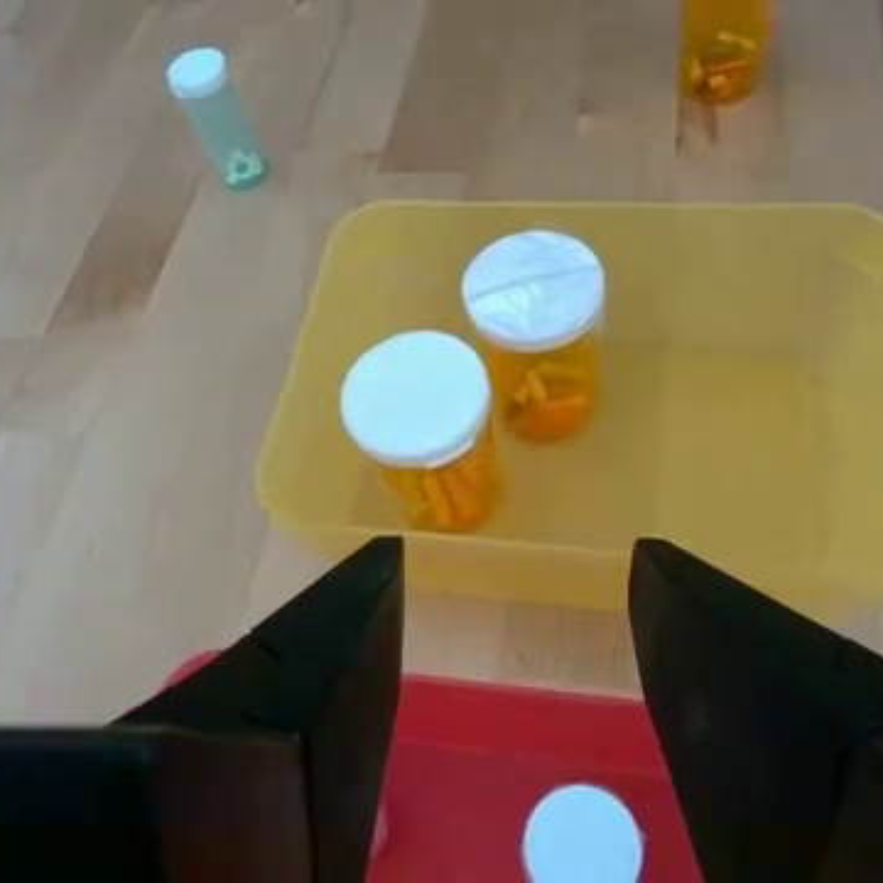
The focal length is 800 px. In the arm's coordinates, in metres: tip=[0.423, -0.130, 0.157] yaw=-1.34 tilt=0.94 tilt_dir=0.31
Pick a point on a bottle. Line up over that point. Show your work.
Bottle: pixel (199, 72)
Where the gripper would land: (541, 800)
Error right in the picture ~ -0.128 m
Error up in the picture ~ 0.290 m
Picture right, in the arm's axes = (cos(yaw), sin(yaw)) = (cos(-1.34), sin(-1.34)) = (0.229, -0.973)
Picture up, in the arm's axes = (-sin(yaw), cos(yaw)) = (0.973, 0.229)
Move = error right * picture right + error up * picture up = -0.128 * (0.229, -0.973) + 0.290 * (0.973, 0.229) = (0.253, 0.191) m
Target = tip + move = (0.423, -0.130) + (0.253, 0.191) = (0.676, 0.061) m
Length of the move = sqrt(0.253**2 + 0.191**2) = 0.317 m
Lined up before moving (within 0.02 m)? 0.317 >= 0.02, so no
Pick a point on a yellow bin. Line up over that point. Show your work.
Yellow bin: pixel (749, 454)
Where the gripper would land: (541, 800)
Error right in the picture ~ 0.083 m
Error up in the picture ~ 0.112 m
Picture right, in the arm's axes = (cos(yaw), sin(yaw)) = (cos(-1.34), sin(-1.34)) = (0.229, -0.973)
Picture up, in the arm's axes = (-sin(yaw), cos(yaw)) = (0.973, 0.229)
Move = error right * picture right + error up * picture up = 0.083 * (0.229, -0.973) + 0.112 * (0.973, 0.229) = (0.128, -0.055) m
Target = tip + move = (0.423, -0.130) + (0.128, -0.055) = (0.551, -0.185) m
Length of the move = sqrt(0.128**2 + (-0.055)**2) = 0.139 m
Lined up before moving (within 0.02 m)? 0.139 >= 0.02, so no
